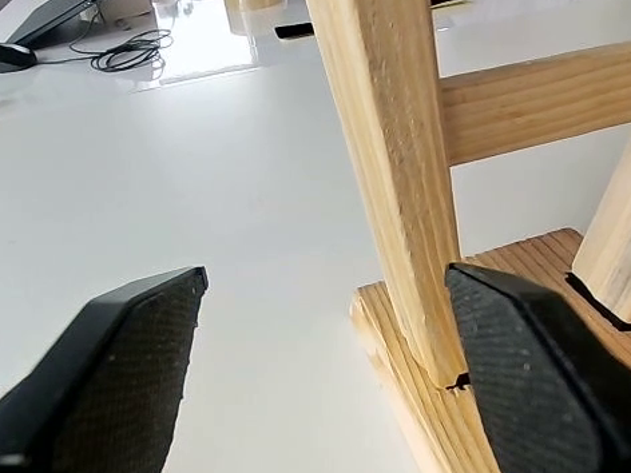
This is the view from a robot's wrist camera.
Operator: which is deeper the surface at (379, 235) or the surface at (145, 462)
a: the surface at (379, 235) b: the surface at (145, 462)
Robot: a
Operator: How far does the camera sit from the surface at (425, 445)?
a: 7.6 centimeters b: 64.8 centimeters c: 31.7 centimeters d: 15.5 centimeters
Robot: d
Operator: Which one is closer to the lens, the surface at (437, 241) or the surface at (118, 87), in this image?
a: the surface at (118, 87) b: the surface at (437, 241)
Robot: b
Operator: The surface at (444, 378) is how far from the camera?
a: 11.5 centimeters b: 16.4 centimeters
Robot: b
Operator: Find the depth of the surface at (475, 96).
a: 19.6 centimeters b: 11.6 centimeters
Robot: b
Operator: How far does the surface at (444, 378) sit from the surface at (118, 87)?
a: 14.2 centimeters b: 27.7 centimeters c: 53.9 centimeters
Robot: c
